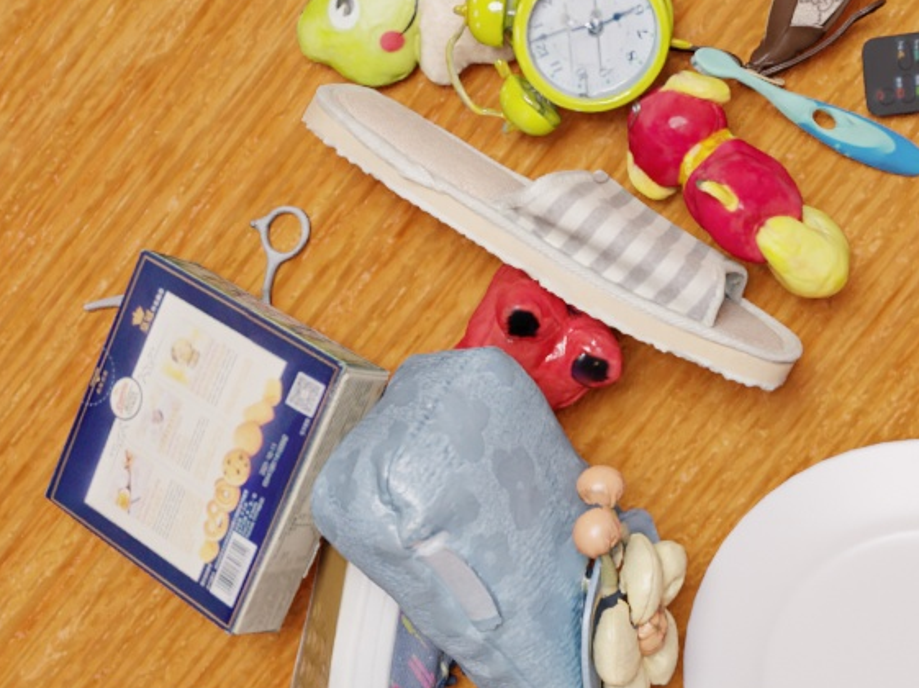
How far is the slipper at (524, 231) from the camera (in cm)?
72.8
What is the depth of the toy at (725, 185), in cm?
72.4
